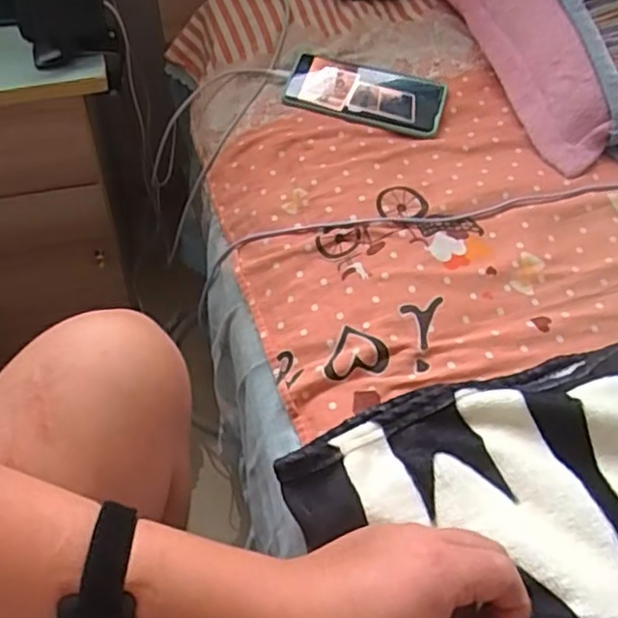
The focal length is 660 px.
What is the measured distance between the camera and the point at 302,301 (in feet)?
1.821

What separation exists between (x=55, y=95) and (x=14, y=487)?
44.5 centimetres

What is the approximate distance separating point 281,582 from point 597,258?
398 millimetres

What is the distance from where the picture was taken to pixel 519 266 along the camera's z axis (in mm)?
569

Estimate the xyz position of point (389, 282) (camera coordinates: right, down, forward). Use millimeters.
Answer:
(66, -22, 545)

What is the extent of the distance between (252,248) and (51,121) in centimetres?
26.4

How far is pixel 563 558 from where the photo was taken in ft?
1.232

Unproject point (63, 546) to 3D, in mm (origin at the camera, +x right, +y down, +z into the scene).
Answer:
(-118, 114, 318)

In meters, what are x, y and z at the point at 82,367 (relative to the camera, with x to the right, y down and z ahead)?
(-0.139, 0.036, 0.400)

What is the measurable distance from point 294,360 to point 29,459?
0.218 meters

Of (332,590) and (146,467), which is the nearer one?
(332,590)

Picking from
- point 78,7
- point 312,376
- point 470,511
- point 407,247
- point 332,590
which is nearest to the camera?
point 332,590

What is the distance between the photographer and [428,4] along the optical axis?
2.606 feet

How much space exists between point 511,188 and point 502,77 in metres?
0.153

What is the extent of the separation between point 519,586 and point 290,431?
0.202 meters

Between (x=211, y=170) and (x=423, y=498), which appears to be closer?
(x=423, y=498)

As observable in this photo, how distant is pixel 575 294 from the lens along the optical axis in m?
0.559

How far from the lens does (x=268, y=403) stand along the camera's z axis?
1.713 feet

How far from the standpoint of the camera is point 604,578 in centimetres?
36.4

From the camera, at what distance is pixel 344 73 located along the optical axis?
707 mm

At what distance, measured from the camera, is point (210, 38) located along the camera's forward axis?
77.2cm

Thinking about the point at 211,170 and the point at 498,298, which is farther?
the point at 211,170

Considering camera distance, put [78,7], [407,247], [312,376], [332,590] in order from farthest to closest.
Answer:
[78,7], [407,247], [312,376], [332,590]
